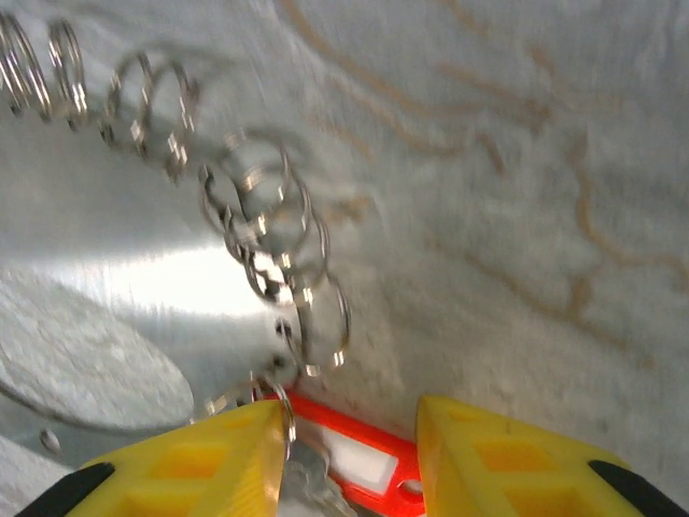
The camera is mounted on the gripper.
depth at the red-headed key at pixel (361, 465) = 10.3 cm
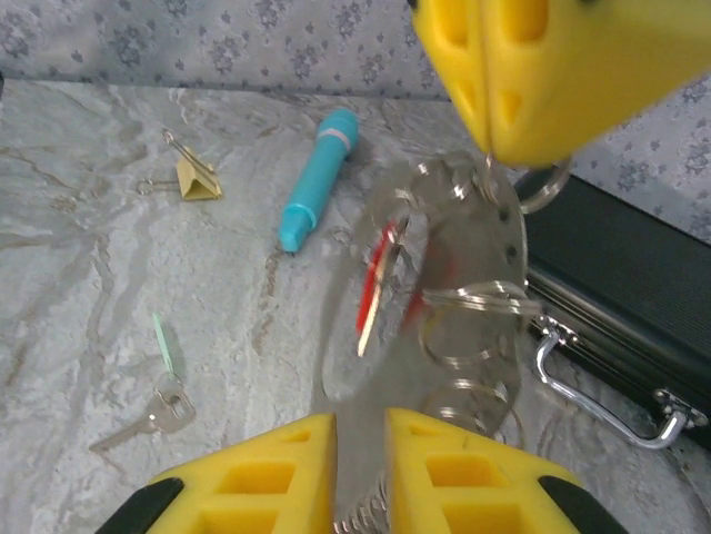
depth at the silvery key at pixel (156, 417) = 24.4 cm
